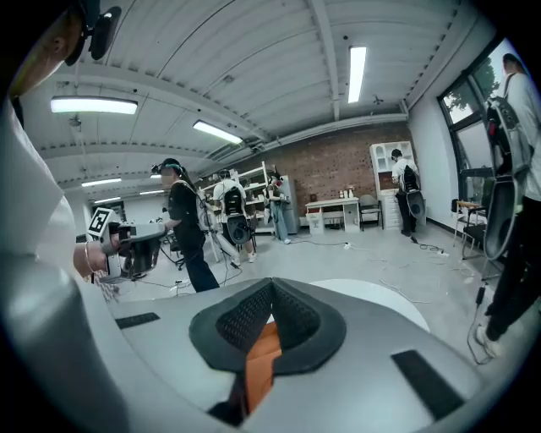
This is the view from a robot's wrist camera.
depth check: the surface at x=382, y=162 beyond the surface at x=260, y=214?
no

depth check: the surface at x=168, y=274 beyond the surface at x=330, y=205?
no

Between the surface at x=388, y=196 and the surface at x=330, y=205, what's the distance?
134 cm or so.

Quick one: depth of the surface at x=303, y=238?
Approximately 310 cm.

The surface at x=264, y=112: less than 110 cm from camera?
no

